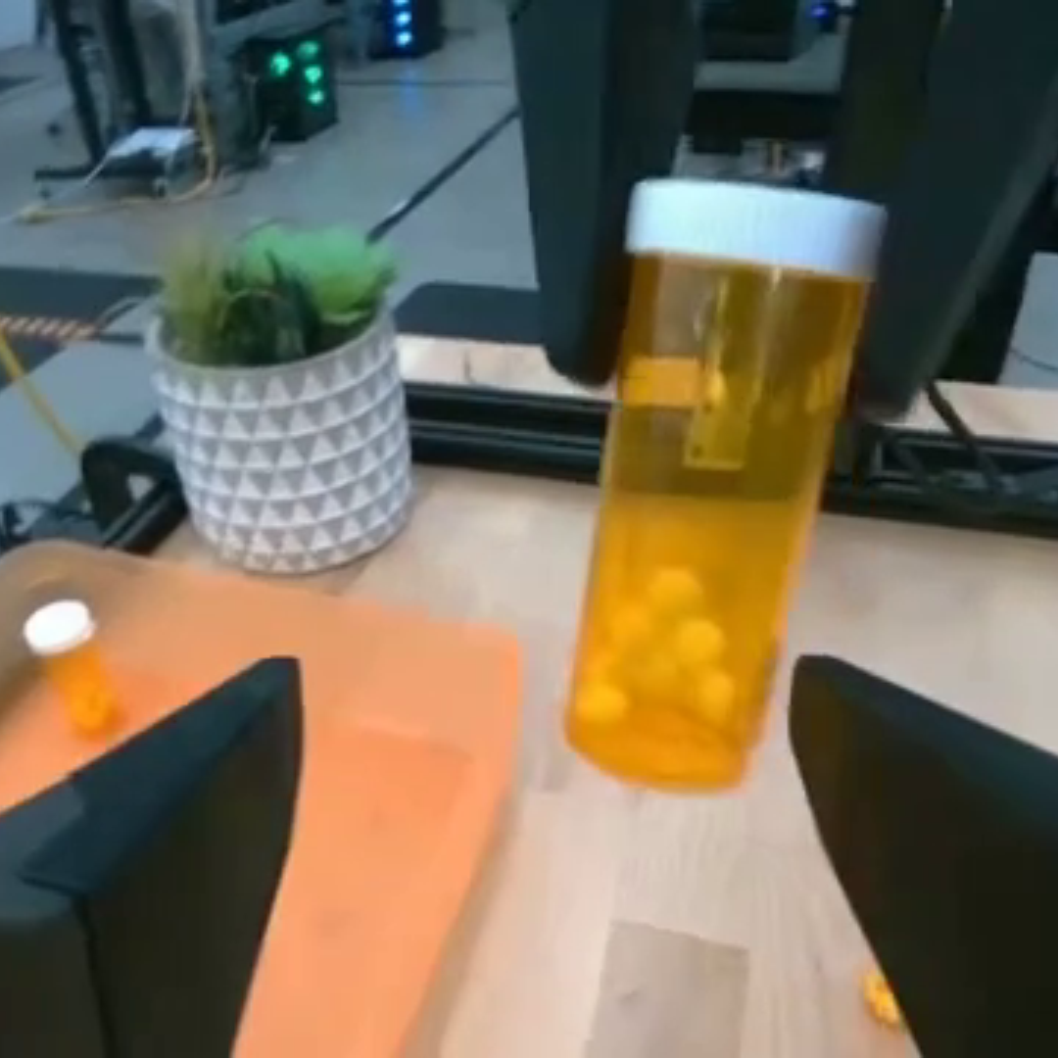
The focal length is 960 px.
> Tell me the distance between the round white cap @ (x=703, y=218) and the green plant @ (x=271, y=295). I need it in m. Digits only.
0.39
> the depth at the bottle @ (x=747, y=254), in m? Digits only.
0.09
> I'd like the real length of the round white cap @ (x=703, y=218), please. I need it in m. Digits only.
0.02
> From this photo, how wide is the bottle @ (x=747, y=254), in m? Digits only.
0.02
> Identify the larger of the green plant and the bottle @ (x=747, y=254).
green plant
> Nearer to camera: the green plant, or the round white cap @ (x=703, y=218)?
round white cap
